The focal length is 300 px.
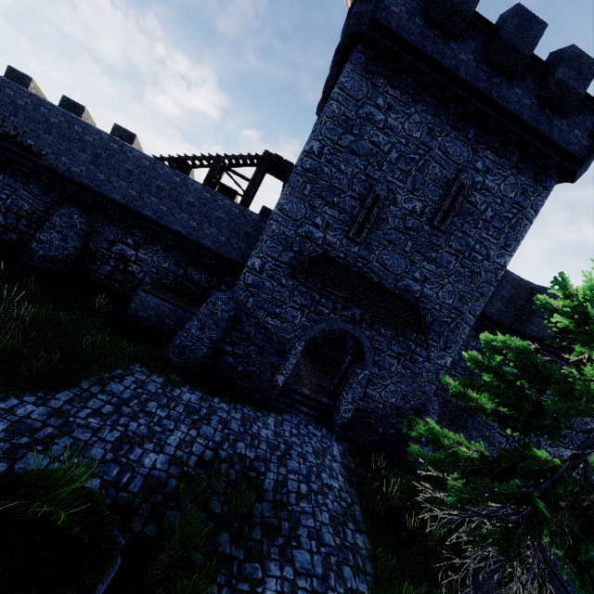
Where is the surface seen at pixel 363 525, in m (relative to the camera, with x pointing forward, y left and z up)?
(8.07, -1.80, -6.22)

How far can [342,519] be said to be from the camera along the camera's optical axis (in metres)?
7.80

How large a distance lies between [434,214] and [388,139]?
11.4 feet

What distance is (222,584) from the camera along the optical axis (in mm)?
5184

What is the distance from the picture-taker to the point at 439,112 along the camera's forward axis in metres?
11.2

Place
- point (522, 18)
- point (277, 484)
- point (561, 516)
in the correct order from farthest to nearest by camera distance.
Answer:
point (522, 18) > point (277, 484) > point (561, 516)

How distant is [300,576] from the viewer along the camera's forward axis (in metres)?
5.82

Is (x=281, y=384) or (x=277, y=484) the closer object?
(x=277, y=484)

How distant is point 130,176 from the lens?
45.0 ft

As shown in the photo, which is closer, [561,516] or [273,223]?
[561,516]

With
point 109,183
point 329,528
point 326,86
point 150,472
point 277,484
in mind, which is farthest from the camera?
point 326,86

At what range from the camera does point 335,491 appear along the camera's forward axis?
8703 millimetres

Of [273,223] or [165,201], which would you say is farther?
[165,201]

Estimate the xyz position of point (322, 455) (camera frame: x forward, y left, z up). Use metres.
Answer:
(10.41, -0.89, -5.54)

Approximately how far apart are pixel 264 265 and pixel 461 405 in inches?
535

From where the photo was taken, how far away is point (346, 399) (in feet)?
42.2

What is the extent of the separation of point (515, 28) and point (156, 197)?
15314 mm

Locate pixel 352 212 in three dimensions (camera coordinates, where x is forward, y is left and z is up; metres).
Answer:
(11.73, -2.18, 3.36)

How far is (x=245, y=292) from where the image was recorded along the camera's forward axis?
11.9 meters

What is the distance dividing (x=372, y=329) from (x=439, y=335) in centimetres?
299

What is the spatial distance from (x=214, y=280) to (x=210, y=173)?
5.39m

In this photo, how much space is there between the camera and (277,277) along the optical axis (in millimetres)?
11883

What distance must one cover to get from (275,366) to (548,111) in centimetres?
1445
